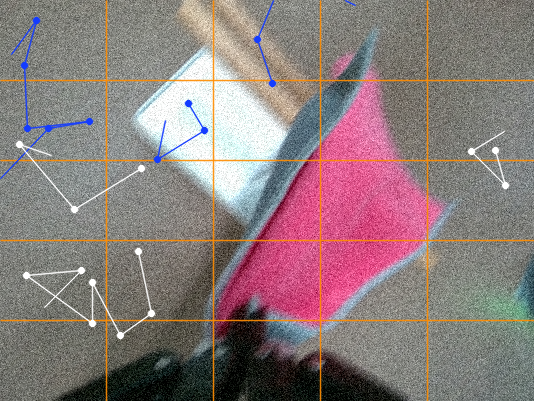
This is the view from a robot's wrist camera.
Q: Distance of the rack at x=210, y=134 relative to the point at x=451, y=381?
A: Approximately 437 millimeters
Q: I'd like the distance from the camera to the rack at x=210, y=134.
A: Approximately 302 millimeters
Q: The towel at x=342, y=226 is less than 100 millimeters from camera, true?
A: No
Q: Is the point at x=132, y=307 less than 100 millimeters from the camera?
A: No
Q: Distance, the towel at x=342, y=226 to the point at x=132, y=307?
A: Approximately 189 millimeters
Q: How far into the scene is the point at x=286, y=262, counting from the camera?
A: Approximately 171 millimeters
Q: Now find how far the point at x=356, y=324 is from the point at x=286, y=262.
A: Approximately 236 millimeters
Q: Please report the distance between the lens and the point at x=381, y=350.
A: Approximately 375 millimeters
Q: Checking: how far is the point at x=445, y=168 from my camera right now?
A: Approximately 445 millimeters
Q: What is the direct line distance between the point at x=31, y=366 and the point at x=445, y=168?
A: Approximately 496 millimeters
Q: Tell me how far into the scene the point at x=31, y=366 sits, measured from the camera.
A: Approximately 235 millimeters
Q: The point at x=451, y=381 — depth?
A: Approximately 423 millimeters
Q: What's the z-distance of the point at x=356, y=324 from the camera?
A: Approximately 363 millimeters
